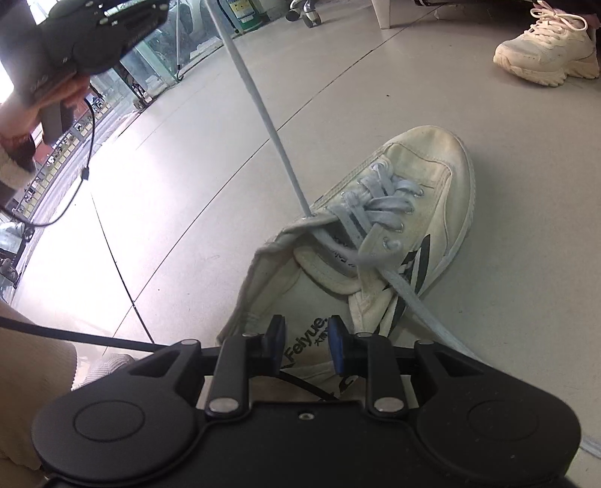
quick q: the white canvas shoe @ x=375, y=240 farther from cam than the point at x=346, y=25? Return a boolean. false
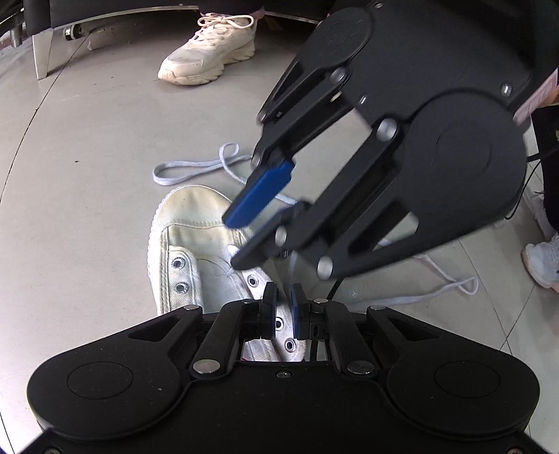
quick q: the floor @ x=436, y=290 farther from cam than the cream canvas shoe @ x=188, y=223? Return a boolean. true
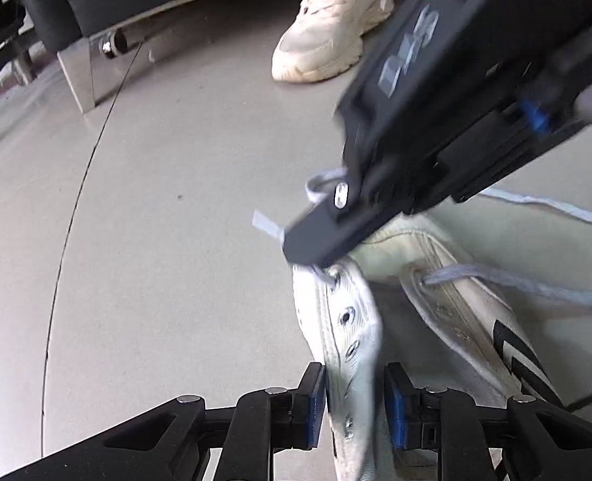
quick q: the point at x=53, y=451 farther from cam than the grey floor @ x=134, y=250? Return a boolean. false
